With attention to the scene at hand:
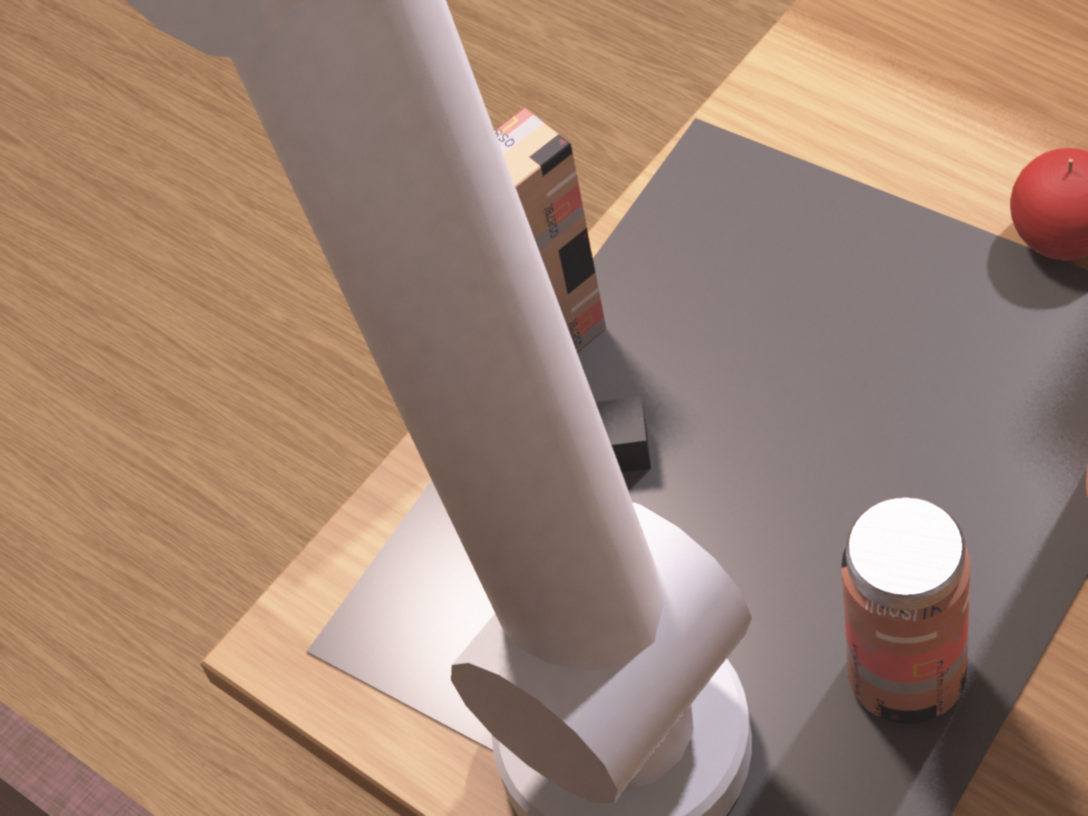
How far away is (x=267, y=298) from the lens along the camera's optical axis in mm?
2491

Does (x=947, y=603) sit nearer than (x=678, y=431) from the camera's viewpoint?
Yes

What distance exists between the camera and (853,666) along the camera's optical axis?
1286mm

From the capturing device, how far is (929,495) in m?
1.386

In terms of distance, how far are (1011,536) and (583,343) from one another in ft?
0.953

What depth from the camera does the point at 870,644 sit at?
1240 millimetres

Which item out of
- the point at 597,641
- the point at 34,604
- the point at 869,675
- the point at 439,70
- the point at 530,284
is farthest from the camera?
the point at 34,604

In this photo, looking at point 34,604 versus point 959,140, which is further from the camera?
point 34,604

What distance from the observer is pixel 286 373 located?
2.434m

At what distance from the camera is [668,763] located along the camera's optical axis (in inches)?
49.92

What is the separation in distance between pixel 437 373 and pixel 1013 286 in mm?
579

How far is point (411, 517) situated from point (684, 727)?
24.7cm

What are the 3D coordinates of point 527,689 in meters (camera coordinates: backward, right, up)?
(-1.158, -0.008, -0.137)

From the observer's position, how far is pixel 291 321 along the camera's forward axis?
2470mm

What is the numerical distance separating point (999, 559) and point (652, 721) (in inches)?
10.94

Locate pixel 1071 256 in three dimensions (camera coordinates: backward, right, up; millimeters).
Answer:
(-1439, 319, 92)

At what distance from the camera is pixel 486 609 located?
4.538 ft
